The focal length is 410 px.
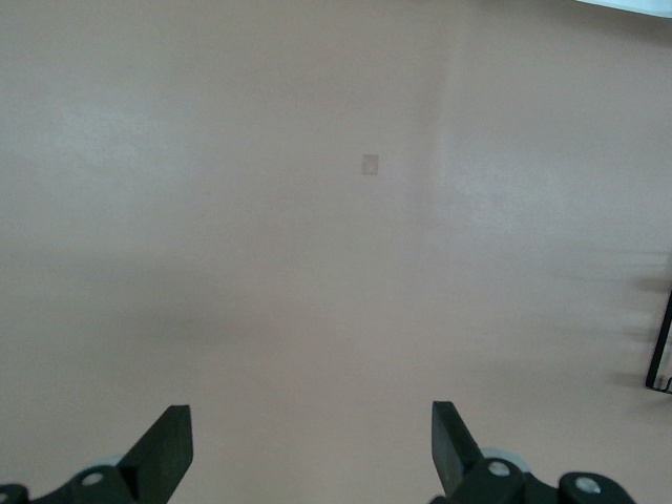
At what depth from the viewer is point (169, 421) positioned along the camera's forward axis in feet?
0.441

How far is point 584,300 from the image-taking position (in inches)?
24.23

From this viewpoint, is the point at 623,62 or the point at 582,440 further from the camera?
the point at 582,440

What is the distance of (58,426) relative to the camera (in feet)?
1.981

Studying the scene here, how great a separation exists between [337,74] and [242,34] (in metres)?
0.144

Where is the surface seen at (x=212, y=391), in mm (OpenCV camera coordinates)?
(-190, 202, 608)

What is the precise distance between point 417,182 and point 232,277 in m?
0.303

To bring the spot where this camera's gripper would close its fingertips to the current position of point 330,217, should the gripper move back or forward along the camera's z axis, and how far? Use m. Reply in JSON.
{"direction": "forward", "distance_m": 0.428}

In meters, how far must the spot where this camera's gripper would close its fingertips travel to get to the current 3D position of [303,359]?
0.456

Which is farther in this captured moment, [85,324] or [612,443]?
[612,443]

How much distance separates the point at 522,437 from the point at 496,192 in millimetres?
382

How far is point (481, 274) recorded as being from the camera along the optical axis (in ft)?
1.992

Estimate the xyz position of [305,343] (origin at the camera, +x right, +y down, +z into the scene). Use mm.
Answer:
(-51, 130, 607)

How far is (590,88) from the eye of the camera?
1.932ft

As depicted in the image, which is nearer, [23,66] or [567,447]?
[23,66]

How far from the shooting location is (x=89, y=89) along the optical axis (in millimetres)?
566

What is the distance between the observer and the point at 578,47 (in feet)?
1.913

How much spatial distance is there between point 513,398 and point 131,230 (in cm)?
62.6

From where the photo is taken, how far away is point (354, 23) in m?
0.570

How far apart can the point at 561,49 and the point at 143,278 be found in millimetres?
691

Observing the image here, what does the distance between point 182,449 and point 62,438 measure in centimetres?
62.1

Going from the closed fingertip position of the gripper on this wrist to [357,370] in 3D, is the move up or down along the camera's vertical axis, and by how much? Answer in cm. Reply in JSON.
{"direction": "down", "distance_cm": 10.9}

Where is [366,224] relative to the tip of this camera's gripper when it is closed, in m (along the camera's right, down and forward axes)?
(0.051, -0.110, 0.431)

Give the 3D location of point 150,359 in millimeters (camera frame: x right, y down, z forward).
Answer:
(-280, 153, 601)

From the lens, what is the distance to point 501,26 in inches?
22.72
